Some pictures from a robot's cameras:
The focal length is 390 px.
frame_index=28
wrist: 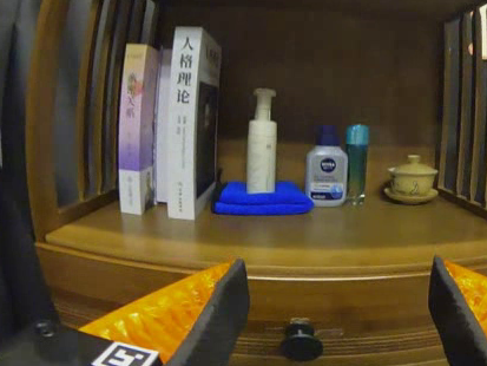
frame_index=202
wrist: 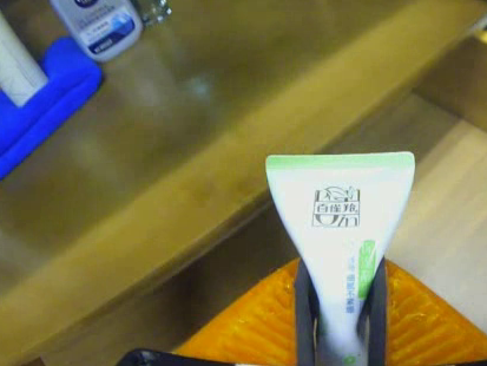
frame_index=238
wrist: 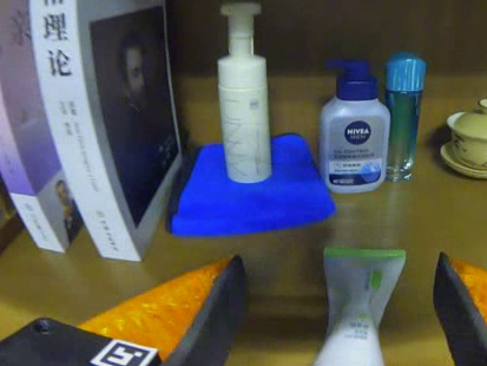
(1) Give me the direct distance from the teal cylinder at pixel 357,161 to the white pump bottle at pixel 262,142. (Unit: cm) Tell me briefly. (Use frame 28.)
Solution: Roughly 15 centimetres.
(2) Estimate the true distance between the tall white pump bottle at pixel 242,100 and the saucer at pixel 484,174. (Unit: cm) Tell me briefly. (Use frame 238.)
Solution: It's about 25 centimetres.
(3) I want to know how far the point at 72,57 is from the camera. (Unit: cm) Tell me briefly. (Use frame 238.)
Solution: Roughly 20 centimetres.
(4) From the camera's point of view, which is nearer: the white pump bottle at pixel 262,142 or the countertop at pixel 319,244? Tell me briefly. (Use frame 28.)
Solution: I'd say the countertop.
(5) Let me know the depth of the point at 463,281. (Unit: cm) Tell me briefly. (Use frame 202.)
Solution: The camera is 21 centimetres from the point at 463,281.
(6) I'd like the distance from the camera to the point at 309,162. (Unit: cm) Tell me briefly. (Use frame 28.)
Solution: Roughly 55 centimetres.
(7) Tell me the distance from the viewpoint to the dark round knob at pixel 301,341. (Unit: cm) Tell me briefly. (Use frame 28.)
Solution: Looks like 30 centimetres.
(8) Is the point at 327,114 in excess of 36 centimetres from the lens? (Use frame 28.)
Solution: yes
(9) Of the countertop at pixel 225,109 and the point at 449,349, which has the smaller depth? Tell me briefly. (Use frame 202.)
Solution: The point at 449,349.
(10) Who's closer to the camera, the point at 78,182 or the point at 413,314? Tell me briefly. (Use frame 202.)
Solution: the point at 413,314
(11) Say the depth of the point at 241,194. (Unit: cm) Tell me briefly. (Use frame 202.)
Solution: Its depth is about 19 centimetres.
